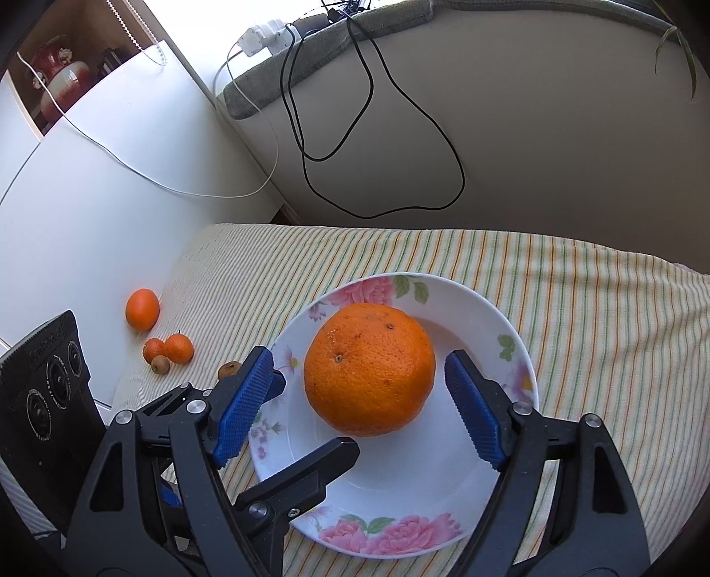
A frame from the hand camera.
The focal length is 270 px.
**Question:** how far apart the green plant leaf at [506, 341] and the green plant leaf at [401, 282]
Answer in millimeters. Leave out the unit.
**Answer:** 78

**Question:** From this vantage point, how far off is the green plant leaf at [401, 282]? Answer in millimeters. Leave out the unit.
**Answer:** 178

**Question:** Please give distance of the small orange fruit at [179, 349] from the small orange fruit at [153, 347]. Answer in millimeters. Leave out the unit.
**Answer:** 73

